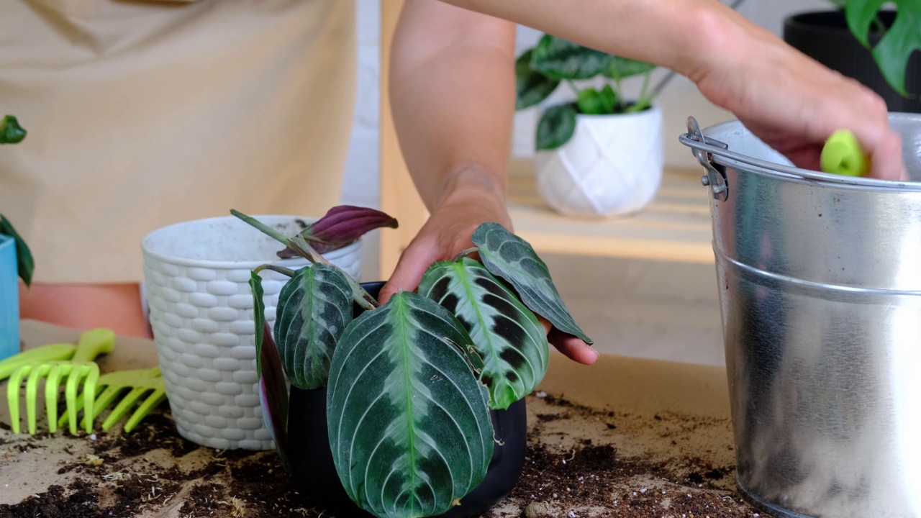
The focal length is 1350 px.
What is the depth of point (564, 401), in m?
0.913
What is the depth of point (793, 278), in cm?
72.4
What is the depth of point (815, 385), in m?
0.730
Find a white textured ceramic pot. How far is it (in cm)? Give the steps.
Pixel: (217, 321)
Endpoints: (204, 444), (227, 217)
Size in pixels = √((227 - 204)² + (444 - 217)²) = 228 px
Actual size ≈ 14.0 cm
Depth = focal length × actual size / size in pixels = 1350 × 14.0 / 228 = 82.9 cm
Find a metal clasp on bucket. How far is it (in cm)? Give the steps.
Pixel: (707, 161)
Endpoints: (691, 117), (723, 200)
Size in pixels = √((723 - 691)² + (200 - 117)²) = 89 px
Actual size ≈ 5.0 cm
Depth = focal length × actual size / size in pixels = 1350 × 5.0 / 89 = 75.8 cm
